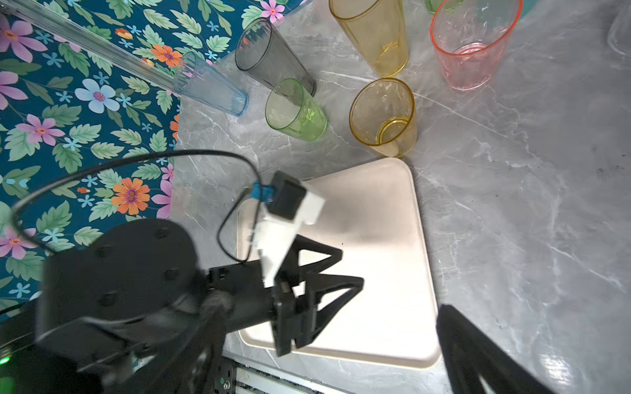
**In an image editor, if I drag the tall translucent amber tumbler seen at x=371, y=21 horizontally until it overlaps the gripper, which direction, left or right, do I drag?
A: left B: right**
A: left

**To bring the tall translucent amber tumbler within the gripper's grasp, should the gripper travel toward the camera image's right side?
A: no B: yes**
B: yes

